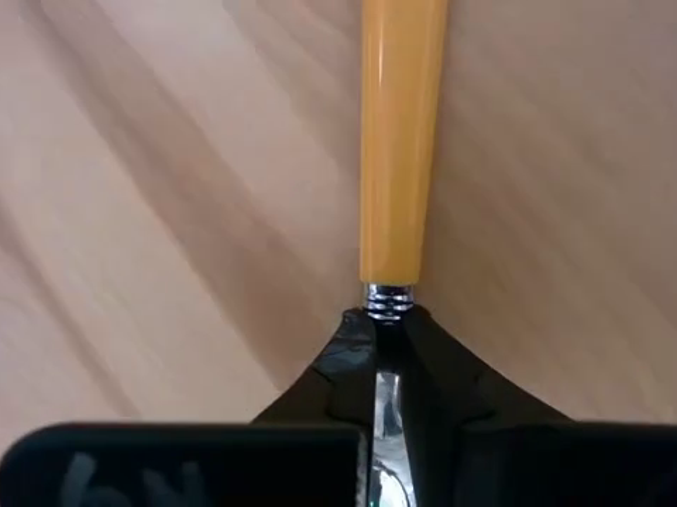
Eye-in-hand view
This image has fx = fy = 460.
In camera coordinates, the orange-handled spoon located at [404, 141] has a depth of 101mm.
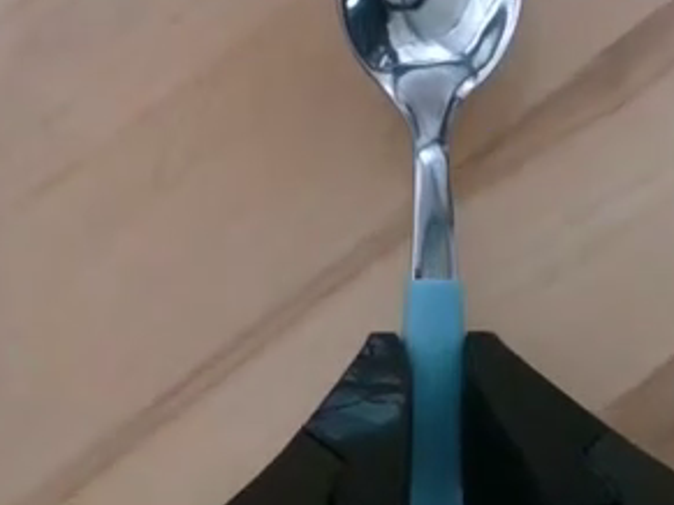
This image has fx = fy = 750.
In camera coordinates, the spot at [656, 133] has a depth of 126mm.
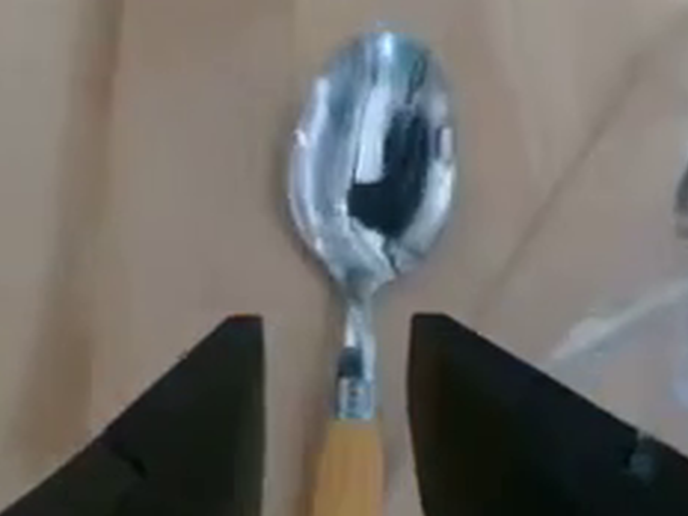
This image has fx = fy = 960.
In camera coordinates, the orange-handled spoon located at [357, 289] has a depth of 223mm.
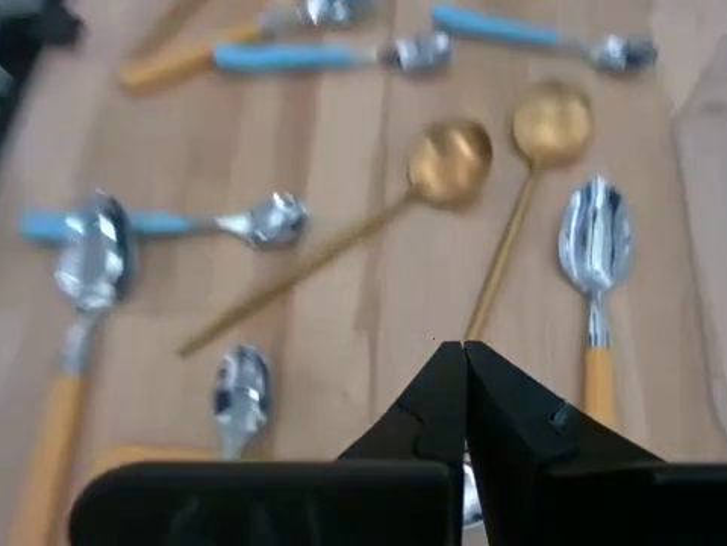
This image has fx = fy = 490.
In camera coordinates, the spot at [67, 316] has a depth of 278mm.
